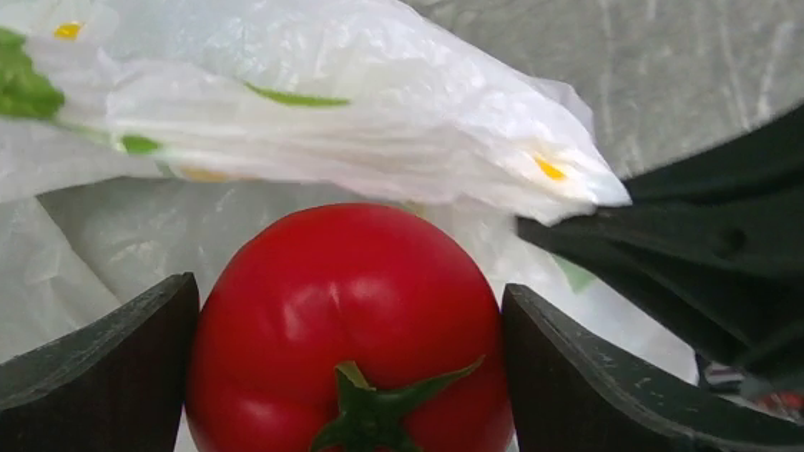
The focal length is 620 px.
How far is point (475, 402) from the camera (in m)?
0.125
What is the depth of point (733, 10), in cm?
48.4
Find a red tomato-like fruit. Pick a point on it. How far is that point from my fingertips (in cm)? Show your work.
Where the fingertips would meet: at (353, 294), depth ≈ 14.9 cm
Red tomato-like fruit: at (348, 409), depth ≈ 11.0 cm
Ahead = object depth − fingertip depth = 11.0 − 14.9 = -3.9 cm
Right of the fingertips ≈ 0.1 cm
Down from the fingertips ≈ 1.6 cm
Total distance = √(ahead² + right² + down²) = √((-3.9)² + 0.1² + 1.6²) = 4.2 cm
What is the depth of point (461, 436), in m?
0.122
